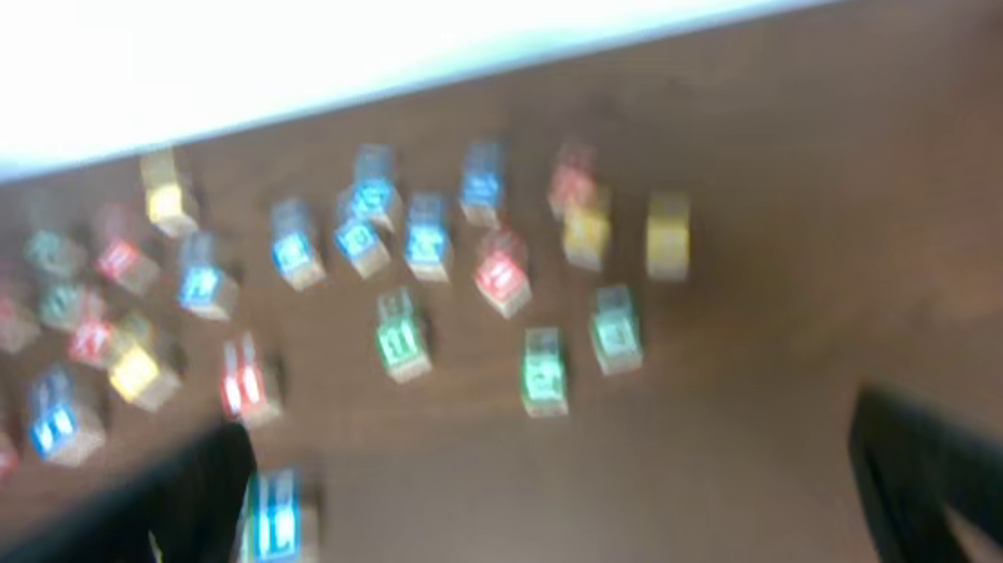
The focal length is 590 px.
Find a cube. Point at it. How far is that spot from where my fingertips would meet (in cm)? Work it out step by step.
Where the fingertips would meet: at (532, 450), depth ≈ 9.5 cm
Cube: at (545, 375), depth ≈ 40.9 cm
Forward = object depth - fingertip depth = 40.9 - 9.5 = 31.4 cm
Right of the fingertips ≈ 0.9 cm
Down from the fingertips ≈ 6.4 cm
Straight-line distance = √(forward² + right² + down²) = √(31.4² + 0.9² + 6.4²) = 32.1 cm
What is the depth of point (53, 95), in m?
0.546
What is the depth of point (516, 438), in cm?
42.0
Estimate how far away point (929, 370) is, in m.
0.408
